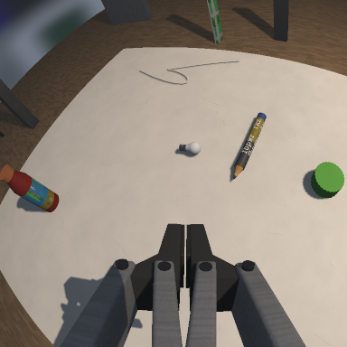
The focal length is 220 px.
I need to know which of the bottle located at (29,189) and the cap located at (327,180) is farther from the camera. the bottle
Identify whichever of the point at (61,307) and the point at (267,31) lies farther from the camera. the point at (267,31)
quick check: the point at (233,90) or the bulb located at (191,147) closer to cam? the bulb located at (191,147)
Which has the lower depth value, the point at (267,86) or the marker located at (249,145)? the marker located at (249,145)
